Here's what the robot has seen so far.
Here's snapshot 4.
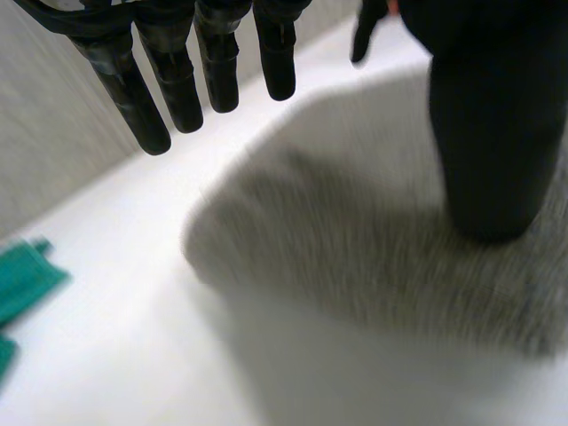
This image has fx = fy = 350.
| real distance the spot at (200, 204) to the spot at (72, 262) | 15 cm |
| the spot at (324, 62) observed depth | 56 cm |
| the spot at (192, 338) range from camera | 20 cm |
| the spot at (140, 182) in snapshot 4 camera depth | 47 cm |
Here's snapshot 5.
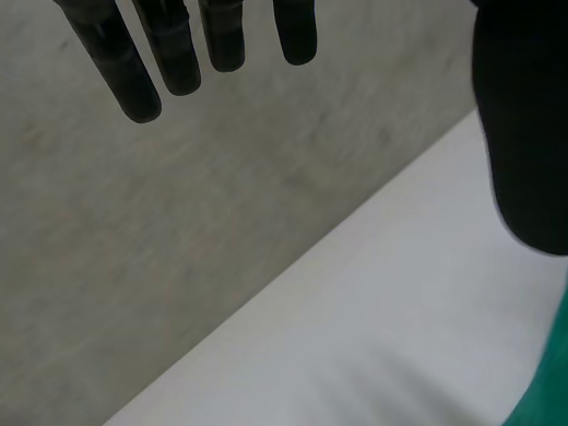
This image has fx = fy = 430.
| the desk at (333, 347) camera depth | 43 cm |
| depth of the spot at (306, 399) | 38 cm |
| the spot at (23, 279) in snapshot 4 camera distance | 33 cm |
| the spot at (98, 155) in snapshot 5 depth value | 66 cm |
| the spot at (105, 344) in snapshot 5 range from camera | 68 cm |
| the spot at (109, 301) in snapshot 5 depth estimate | 68 cm |
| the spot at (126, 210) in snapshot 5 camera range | 68 cm |
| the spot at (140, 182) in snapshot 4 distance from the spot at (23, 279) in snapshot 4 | 18 cm |
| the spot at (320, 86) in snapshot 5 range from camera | 74 cm |
